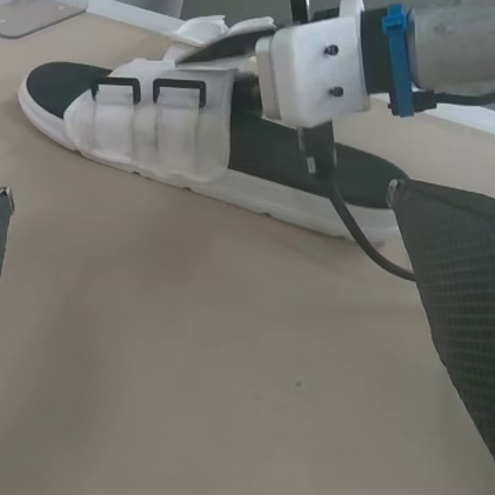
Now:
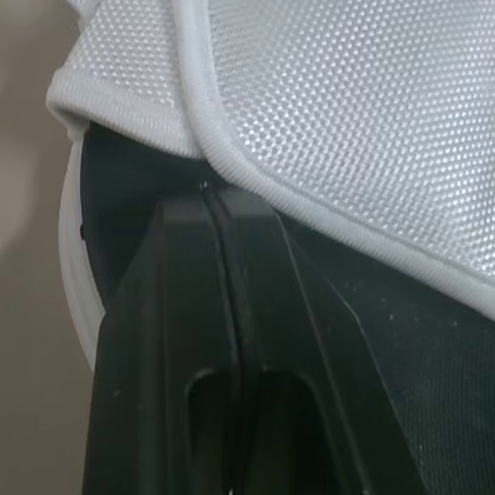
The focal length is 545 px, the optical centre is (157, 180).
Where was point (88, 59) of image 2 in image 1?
moved
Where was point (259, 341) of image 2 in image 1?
on the gripper
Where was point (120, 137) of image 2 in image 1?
moved
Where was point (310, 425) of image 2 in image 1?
on the gripper
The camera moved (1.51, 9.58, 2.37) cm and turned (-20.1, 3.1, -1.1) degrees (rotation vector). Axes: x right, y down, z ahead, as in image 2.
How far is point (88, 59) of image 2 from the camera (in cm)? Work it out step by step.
In image 1: it moved, so can't triangulate
Depth by eye ≈ 9.9 cm
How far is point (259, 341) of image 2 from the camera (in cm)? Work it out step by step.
In image 1: it moves with the camera, so can't triangulate
Depth by eye ≈ 5.8 cm
